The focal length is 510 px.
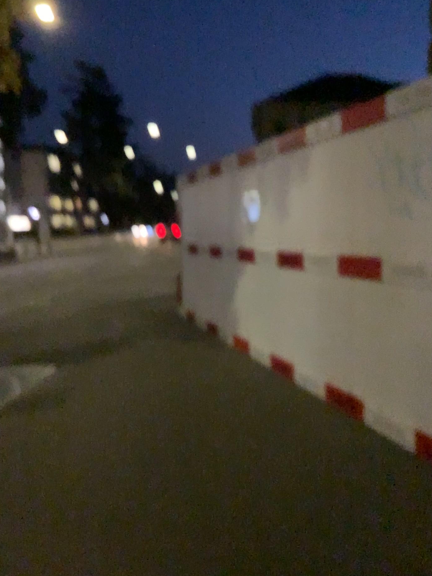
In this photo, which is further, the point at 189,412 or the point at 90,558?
the point at 189,412

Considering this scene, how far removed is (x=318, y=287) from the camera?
398 cm

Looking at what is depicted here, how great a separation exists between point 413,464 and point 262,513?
1.02 metres

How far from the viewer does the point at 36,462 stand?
3.01 metres

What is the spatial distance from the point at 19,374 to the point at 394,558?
3.91 metres

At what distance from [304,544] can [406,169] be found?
6.80ft

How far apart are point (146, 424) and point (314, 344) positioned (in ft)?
4.75

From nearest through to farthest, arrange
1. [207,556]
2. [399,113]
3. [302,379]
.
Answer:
[207,556] → [399,113] → [302,379]

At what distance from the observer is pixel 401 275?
3.07 m

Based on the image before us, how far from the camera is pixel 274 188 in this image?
15.4 ft

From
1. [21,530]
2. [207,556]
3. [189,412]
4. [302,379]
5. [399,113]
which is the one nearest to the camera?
[207,556]

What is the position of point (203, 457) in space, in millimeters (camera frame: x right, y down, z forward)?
(-74, 995, 3036)

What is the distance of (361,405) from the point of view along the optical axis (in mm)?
3496

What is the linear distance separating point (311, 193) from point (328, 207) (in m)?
0.28

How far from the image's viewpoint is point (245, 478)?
2.77m

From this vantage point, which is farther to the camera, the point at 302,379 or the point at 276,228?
the point at 276,228

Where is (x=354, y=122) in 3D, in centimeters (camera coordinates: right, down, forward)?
(93, -111, 342)

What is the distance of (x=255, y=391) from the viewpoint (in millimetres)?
4308

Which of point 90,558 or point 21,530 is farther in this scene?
point 21,530

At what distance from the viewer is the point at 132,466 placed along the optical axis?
2.93 m

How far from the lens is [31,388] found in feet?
14.7

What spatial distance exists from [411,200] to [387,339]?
87cm

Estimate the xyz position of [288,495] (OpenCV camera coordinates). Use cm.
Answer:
(36, 104, 259)
